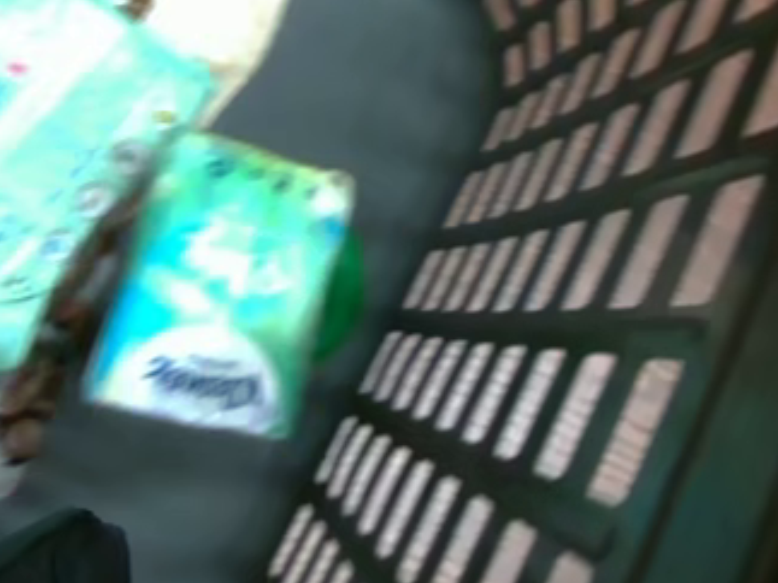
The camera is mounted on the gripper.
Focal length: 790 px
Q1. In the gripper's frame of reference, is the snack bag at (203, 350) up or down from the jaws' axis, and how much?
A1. 1.3 in down

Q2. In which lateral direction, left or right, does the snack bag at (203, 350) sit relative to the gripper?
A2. Left

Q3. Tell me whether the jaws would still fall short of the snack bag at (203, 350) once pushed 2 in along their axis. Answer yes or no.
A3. Yes

